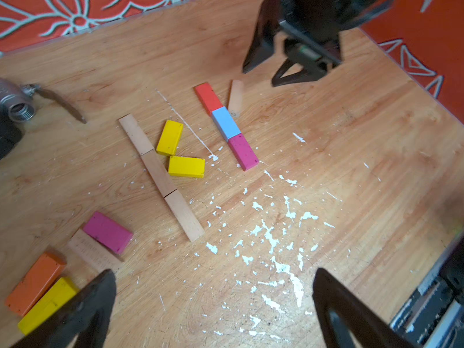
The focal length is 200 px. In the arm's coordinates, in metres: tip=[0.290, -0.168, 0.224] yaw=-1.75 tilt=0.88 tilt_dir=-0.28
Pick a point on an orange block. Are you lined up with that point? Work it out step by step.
Orange block: pixel (47, 268)
Spot straight below the gripper: (196, 264)
Gap right in the picture ≈ -0.191 m
Gap up in the picture ≈ -0.003 m
Picture right, in the arm's axes = (cos(yaw), sin(yaw)) = (cos(-1.75), sin(-1.75)) = (-0.178, -0.984)
Picture up, in the arm's axes = (-sin(yaw), cos(yaw)) = (0.984, -0.178)
Move = gap right * picture right + gap up * picture up = -0.191 * (-0.178, -0.984) + (-0.003) * (0.984, -0.178) = (0.031, 0.188) m
Target = tip + move = (0.290, -0.168) + (0.031, 0.188) = (0.321, 0.020) m
Length of the move = sqrt(0.031^2 + 0.188^2) = 0.191 m
Lined up (within 0.02 m)? 0.191 >= 0.02, so no
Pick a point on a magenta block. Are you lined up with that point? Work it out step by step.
Magenta block: pixel (113, 236)
Spot straight below the gripper: (196, 264)
Gap right in the picture ≈ -0.117 m
Gap up in the picture ≈ 0.035 m
Picture right, in the arm's axes = (cos(yaw), sin(yaw)) = (cos(-1.75), sin(-1.75)) = (-0.178, -0.984)
Picture up, in the arm's axes = (-sin(yaw), cos(yaw)) = (0.984, -0.178)
Move = gap right * picture right + gap up * picture up = -0.117 * (-0.178, -0.984) + 0.035 * (0.984, -0.178) = (0.055, 0.109) m
Target = tip + move = (0.290, -0.168) + (0.055, 0.109) = (0.345, -0.059) m
Length of the move = sqrt(0.055^2 + 0.109^2) = 0.122 m
Lined up (within 0.02 m)? 0.122 >= 0.02, so no
